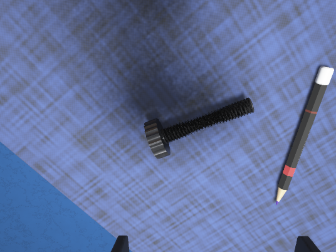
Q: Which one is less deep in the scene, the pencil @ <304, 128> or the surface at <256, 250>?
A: the pencil @ <304, 128>
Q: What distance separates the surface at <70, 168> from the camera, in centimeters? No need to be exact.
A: ~21 cm
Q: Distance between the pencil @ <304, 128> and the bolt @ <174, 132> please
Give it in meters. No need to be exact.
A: ~0.10 m
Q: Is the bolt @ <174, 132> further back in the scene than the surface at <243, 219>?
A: no
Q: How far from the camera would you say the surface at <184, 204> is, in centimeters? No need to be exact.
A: ~22 cm
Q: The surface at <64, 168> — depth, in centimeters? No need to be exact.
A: ~21 cm
